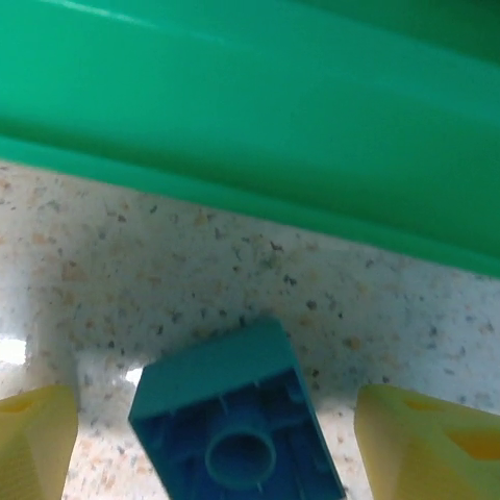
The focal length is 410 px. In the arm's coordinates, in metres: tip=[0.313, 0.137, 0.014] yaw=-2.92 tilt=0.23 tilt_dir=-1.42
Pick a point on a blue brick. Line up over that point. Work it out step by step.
Blue brick: pixel (233, 427)
Where the gripper would land: (214, 405)
Offset right in the image ≈ 0.003 m
Offset up in the image ≈ 0.008 m, after correcting for the viewing angle (in raw pixels, the point is below the landing spot)
Image right, in the arm's axes = (cos(yaw), sin(yaw)) = (cos(-2.92), sin(-2.92)) = (-0.976, -0.220)
Image up, in the arm's axes = (-sin(yaw), cos(yaw)) = (0.220, -0.976)
Move = offset right × image right + offset up × image up = 0.003 × (-0.976, -0.220) + 0.008 × (0.220, -0.976) = (-0.001, -0.008) m
New position = tip + move = (0.313, 0.137) + (-0.001, -0.008) = (0.312, 0.129) m
Length of the move = √((-0.001)² + (-0.008)²) = 0.008 m
Lined up already (within 0.02 m)? 0.008 < 0.02, so yes
